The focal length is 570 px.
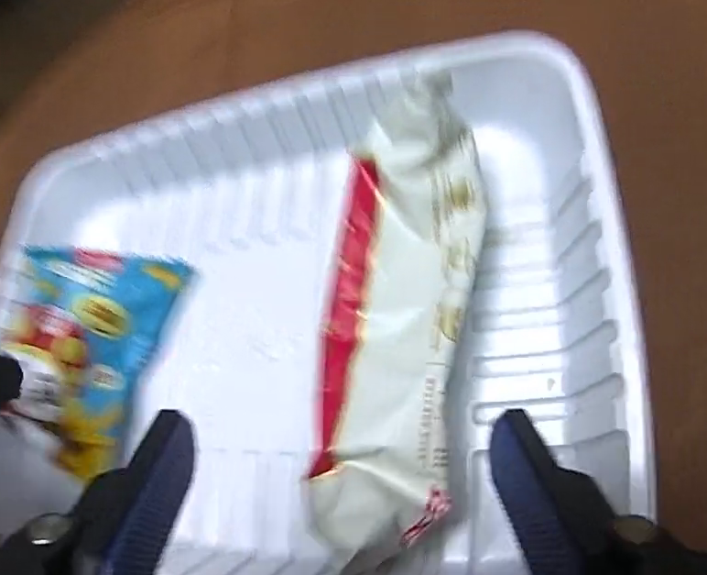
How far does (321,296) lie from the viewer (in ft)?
0.667

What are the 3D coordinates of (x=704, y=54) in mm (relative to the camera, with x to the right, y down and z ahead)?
(146, -95, 185)

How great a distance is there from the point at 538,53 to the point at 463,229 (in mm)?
70

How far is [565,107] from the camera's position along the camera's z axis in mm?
167

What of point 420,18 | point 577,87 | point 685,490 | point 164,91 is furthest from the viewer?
point 164,91

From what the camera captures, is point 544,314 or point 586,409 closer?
point 586,409

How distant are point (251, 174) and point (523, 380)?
14.4cm

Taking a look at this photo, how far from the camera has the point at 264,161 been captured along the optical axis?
0.237 meters

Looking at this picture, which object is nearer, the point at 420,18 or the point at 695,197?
the point at 695,197

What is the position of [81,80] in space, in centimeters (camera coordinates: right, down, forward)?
(-18.5, -14.1, 33.3)

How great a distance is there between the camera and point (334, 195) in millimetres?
219

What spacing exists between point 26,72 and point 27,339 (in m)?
1.738

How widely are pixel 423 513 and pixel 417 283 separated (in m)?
0.066

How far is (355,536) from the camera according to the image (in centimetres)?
14.2

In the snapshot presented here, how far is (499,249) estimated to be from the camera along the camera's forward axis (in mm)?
183

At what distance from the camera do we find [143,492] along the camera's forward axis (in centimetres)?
8.0

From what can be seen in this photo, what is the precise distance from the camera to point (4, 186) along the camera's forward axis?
32.1 centimetres

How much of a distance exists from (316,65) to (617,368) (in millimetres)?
200

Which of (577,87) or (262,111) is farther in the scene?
(262,111)

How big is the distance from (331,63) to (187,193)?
9.3 cm

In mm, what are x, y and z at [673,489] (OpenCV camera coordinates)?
(95, 60, 140)

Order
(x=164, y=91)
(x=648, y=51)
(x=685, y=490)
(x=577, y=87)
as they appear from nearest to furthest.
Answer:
1. (x=685, y=490)
2. (x=577, y=87)
3. (x=648, y=51)
4. (x=164, y=91)

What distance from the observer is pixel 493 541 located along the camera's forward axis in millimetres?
155
